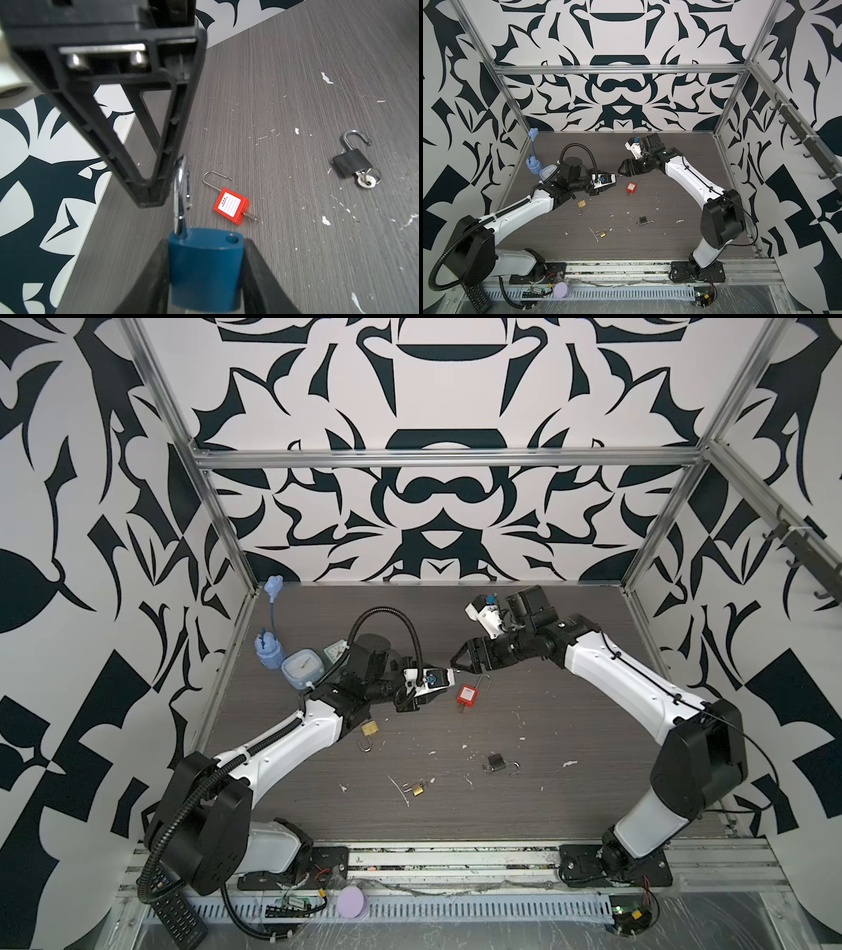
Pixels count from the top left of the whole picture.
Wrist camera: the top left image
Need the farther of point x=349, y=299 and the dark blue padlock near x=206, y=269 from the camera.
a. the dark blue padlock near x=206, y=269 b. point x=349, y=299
b

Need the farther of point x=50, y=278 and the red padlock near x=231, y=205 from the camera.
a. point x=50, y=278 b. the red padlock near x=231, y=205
a

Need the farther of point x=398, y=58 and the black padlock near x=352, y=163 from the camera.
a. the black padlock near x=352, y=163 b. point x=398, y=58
b

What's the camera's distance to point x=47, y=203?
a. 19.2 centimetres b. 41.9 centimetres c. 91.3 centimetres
b

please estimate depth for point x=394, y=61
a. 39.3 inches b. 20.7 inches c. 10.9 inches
c

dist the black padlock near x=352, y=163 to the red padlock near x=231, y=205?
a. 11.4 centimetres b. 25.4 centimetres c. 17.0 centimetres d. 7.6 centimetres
c

